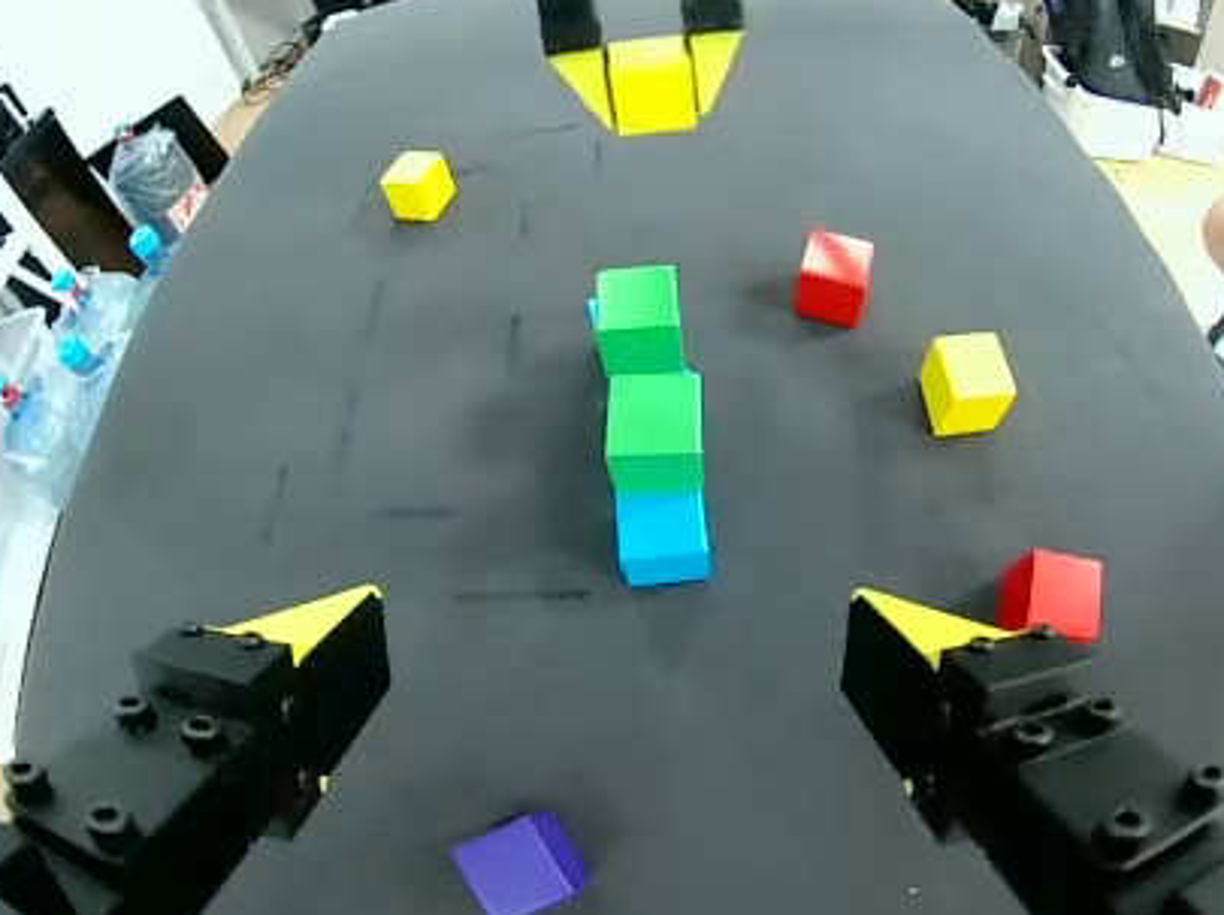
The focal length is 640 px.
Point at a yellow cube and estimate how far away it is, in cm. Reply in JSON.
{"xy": [968, 391], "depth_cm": 21.8}
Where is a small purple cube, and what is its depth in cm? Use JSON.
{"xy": [518, 868], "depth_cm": 14.7}
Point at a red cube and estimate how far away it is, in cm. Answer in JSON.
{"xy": [835, 276], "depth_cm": 26.0}
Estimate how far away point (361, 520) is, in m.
0.258
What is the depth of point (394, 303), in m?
0.333
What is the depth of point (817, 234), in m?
0.275
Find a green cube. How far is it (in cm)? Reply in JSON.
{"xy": [654, 442], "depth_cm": 19.4}
